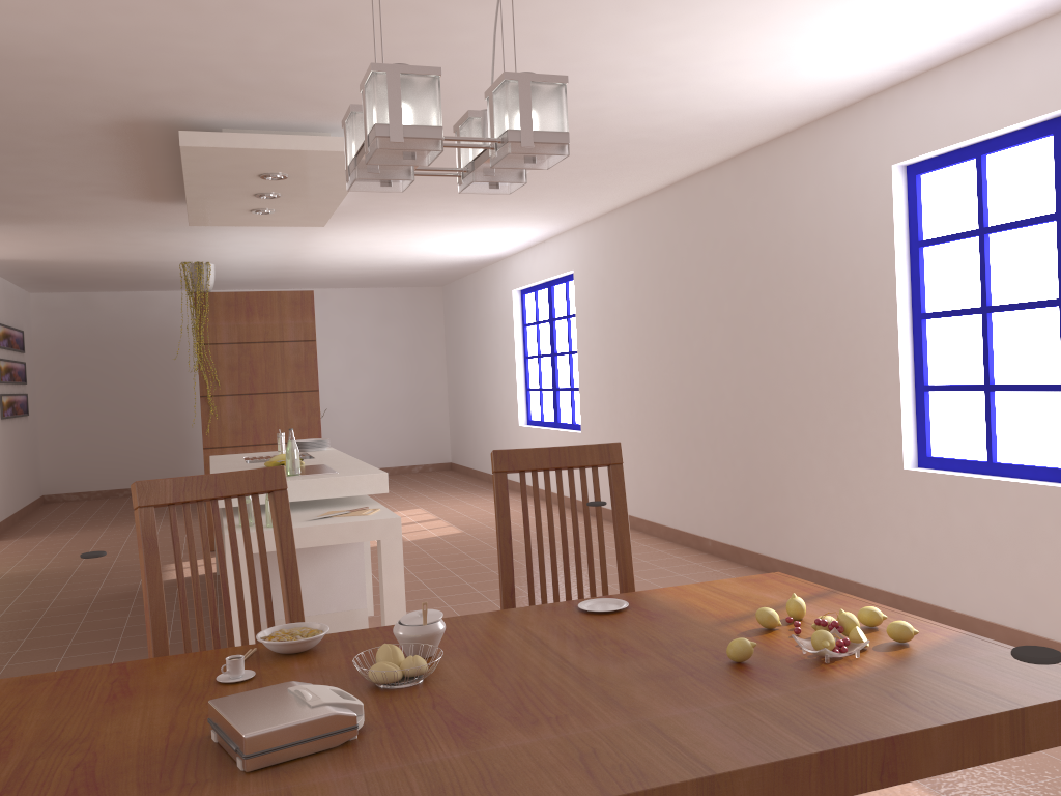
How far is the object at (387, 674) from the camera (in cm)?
152.9
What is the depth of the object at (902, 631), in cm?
162.1
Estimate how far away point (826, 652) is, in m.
1.550
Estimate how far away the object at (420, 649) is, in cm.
155.0
